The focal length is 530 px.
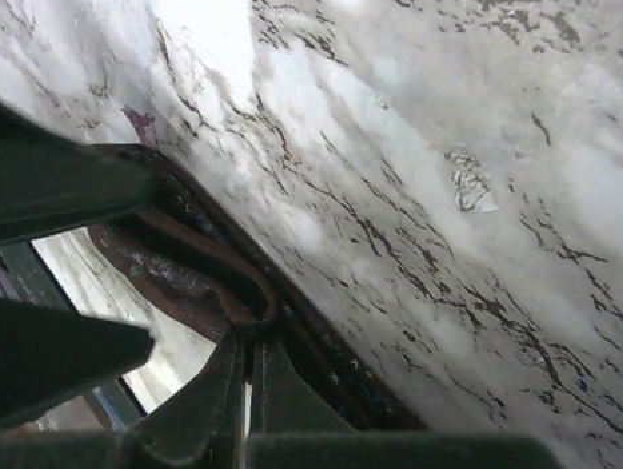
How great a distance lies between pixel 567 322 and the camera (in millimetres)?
86

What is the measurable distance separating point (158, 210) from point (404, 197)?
0.266 feet

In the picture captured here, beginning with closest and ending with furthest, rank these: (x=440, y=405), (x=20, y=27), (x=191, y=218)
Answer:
(x=440, y=405) < (x=191, y=218) < (x=20, y=27)

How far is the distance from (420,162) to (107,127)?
0.131 metres

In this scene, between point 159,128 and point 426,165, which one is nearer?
point 426,165

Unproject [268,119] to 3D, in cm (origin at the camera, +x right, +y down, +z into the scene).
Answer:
(-1.0, -2.6, 11.9)

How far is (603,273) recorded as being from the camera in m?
0.079

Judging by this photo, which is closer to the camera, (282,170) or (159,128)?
(282,170)

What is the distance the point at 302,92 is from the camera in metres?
0.109

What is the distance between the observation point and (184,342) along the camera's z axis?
0.704 ft

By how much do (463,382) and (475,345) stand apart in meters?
0.011

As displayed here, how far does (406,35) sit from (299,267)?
0.210 feet

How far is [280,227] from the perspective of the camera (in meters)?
0.132

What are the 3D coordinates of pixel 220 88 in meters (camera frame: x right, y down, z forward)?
(-0.022, -0.035, 0.128)

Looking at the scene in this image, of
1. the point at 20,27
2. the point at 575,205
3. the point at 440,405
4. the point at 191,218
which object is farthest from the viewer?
the point at 20,27

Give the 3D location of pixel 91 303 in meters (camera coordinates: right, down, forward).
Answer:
(-0.131, 0.041, 0.302)

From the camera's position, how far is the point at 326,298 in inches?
5.13

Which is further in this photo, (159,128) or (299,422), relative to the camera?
(159,128)

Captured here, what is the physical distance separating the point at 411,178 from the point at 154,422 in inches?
2.40

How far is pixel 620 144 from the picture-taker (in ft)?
0.233

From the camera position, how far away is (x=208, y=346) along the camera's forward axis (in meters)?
0.197

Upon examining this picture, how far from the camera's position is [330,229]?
0.119 meters

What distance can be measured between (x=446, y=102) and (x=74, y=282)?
0.286 m
